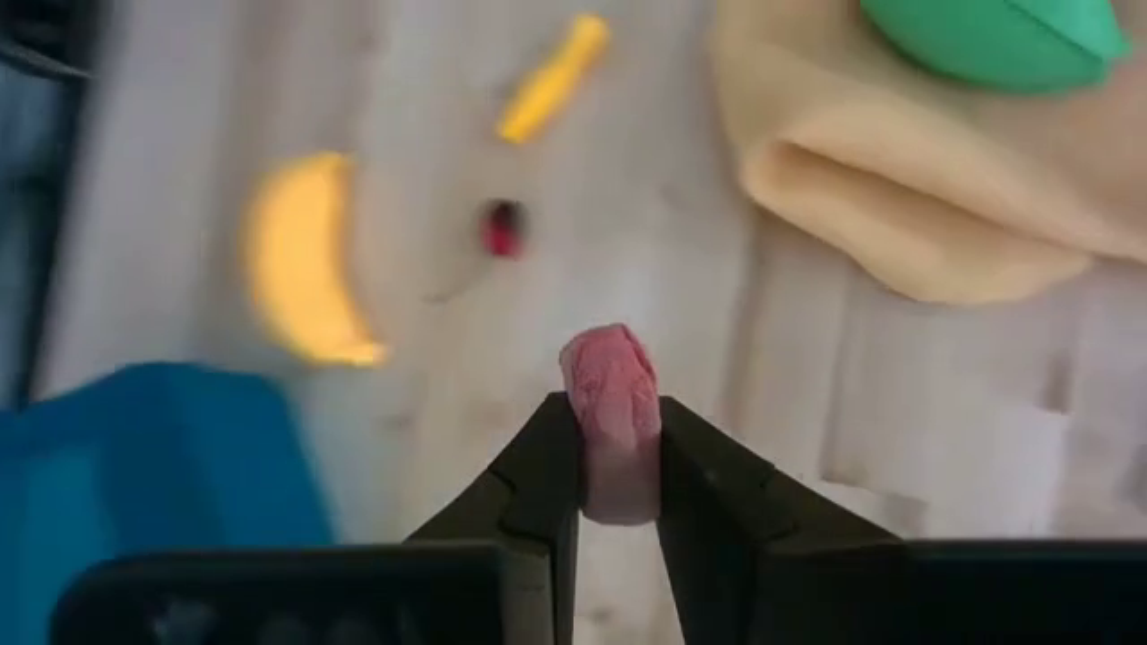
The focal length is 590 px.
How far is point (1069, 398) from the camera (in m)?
0.23
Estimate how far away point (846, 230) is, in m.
0.22
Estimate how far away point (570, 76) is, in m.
0.25
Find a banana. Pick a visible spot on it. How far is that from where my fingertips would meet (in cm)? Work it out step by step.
Where the fingertips would meet: pixel (625, 419), depth ≈ 10.9 cm
Banana: pixel (296, 232), depth ≈ 23.8 cm
Ahead = object depth - fingertip depth = 23.8 - 10.9 = 12.9 cm
Right of the fingertips ≈ -12.2 cm
Down from the fingertips ≈ -5.5 cm
Straight-line distance = √(ahead² + right² + down²) = √(12.9² + (-12.2)² + (-5.5)²) = 18.6 cm
